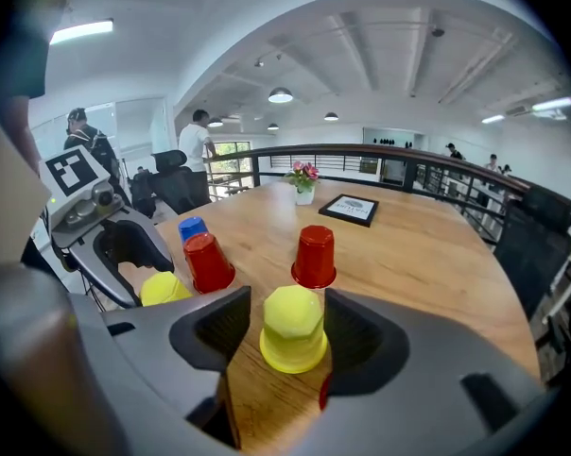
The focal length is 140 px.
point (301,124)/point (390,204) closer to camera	Point (390,204).
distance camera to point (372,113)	11.9ft.
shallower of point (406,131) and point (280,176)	Point (280,176).
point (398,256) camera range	0.8ft.
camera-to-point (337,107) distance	13.1ft.
